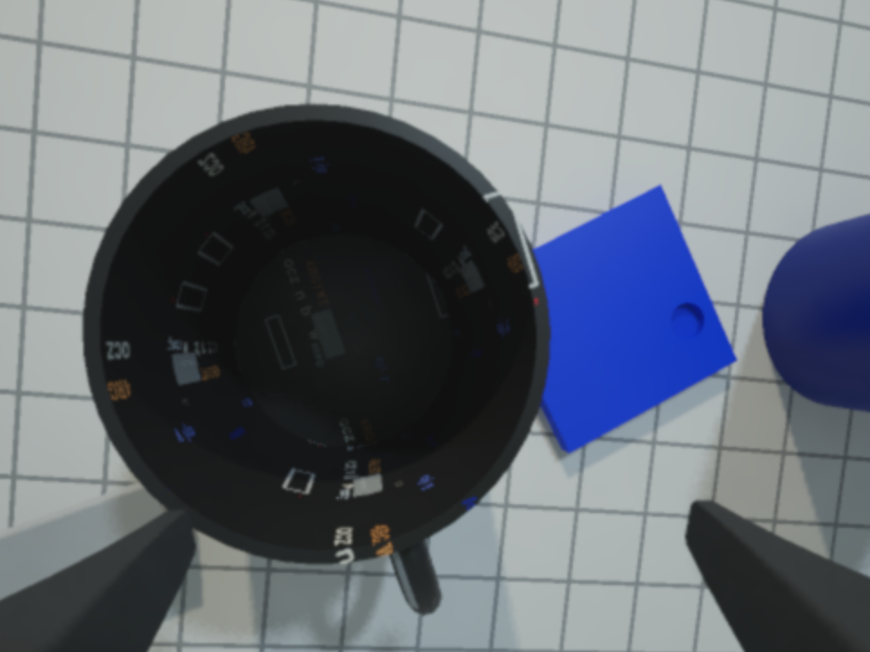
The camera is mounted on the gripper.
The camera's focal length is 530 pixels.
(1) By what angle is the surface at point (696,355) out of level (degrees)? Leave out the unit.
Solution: 0
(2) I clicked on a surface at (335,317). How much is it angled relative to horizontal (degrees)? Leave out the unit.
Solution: 0
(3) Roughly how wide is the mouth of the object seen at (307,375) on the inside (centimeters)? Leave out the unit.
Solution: 9.2
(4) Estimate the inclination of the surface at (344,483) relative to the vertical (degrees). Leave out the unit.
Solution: 0
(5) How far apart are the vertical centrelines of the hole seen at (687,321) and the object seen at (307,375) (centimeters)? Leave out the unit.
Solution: 15.1
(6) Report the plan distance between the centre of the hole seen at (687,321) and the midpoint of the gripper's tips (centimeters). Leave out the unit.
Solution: 13.7
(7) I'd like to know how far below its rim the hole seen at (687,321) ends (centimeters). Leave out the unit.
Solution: 0.4
